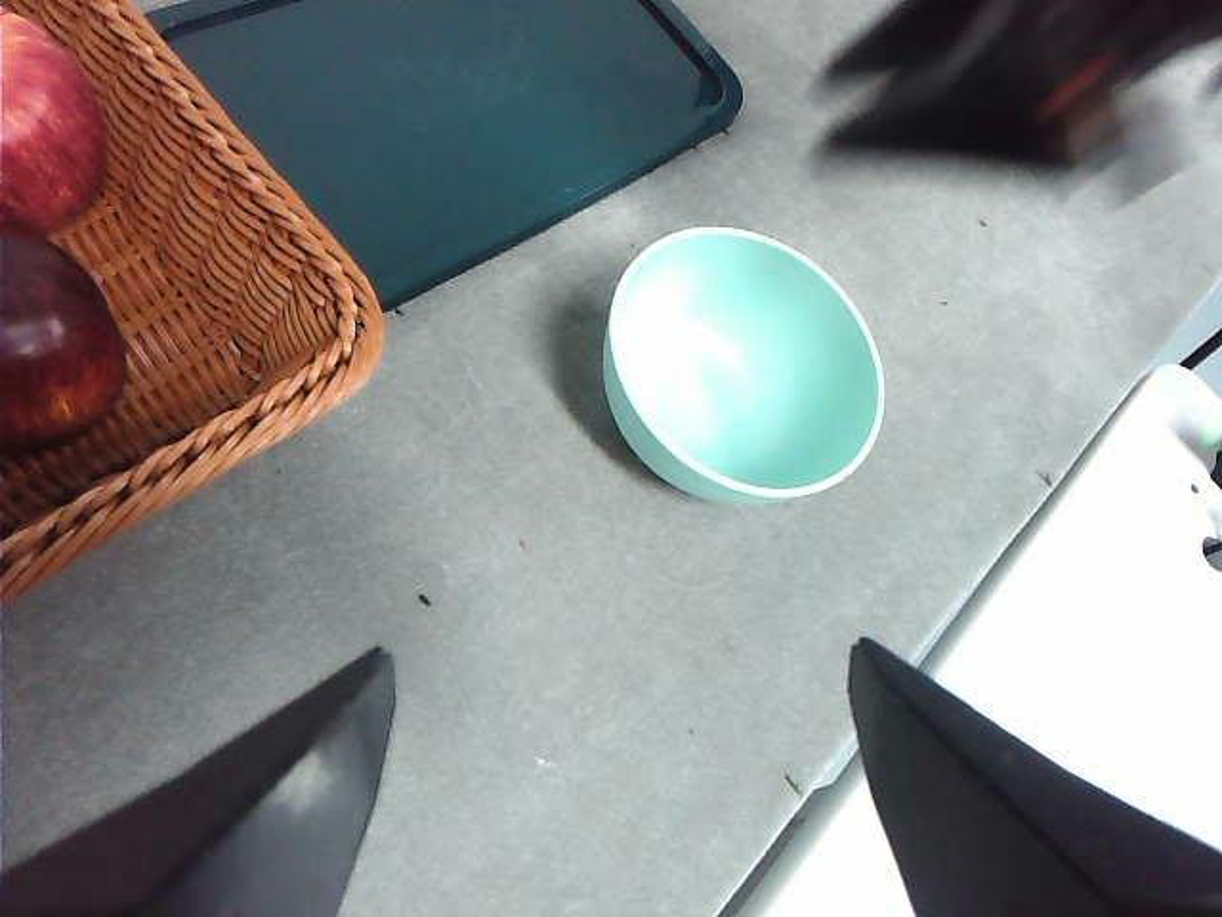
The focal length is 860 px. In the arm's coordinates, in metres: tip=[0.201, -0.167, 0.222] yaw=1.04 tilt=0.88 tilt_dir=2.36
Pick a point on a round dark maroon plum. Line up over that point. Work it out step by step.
Round dark maroon plum: pixel (48, 358)
Where the gripper would land: (464, 816)
Error right in the picture ≈ -0.135 m
Error up in the picture ≈ 0.112 m
Picture right, in the arm's axes = (cos(yaw), sin(yaw)) = (cos(1.04), sin(1.04)) = (0.506, 0.862)
Picture up, in the arm's axes = (-sin(yaw), cos(yaw)) = (-0.862, 0.506)
Move = error right × picture right + error up × picture up = -0.135 × (0.506, 0.862) + 0.112 × (-0.862, 0.506) = (-0.165, -0.060) m
Target = tip + move = (0.201, -0.167) + (-0.165, -0.060) = (0.036, -0.227) m
Length of the move = √((-0.165)² + (-0.060)²) = 0.176 m
Lined up already (within 0.02 m)? 0.176 ≥ 0.02, so no
